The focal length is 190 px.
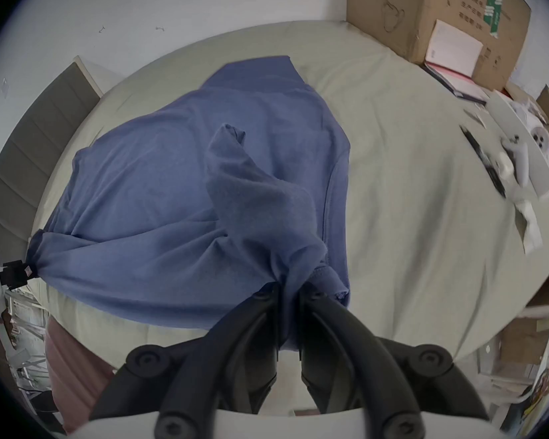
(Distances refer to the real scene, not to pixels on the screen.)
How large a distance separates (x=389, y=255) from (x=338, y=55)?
17.38 inches

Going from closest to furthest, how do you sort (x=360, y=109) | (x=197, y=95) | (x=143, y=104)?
(x=360, y=109) < (x=197, y=95) < (x=143, y=104)

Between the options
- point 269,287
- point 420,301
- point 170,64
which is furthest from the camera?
point 170,64

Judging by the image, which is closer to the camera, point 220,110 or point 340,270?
point 340,270

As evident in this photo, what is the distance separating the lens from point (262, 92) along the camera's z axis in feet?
0.74

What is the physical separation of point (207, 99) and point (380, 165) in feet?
0.86

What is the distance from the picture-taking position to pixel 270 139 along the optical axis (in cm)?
19.2

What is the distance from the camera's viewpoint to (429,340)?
109mm

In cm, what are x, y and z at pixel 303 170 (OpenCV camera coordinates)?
(2.7, -4.5, 16.9)

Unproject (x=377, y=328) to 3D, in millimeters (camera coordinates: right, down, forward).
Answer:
(84, 93, 126)

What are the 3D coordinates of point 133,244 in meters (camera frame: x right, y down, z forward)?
(-0.151, 0.029, 0.166)

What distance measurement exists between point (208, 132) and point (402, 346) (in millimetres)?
262

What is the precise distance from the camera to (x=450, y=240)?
0.14 meters

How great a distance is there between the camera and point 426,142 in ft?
0.61

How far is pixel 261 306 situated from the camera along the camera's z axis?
0.266ft

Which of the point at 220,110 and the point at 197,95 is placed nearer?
the point at 220,110

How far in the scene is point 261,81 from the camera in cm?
23.6

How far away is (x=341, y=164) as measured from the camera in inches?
6.81

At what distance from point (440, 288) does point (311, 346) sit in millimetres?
147

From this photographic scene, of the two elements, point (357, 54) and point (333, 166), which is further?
point (357, 54)

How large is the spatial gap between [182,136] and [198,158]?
63 mm

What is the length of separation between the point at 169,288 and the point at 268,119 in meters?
0.21

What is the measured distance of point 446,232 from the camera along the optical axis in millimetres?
140
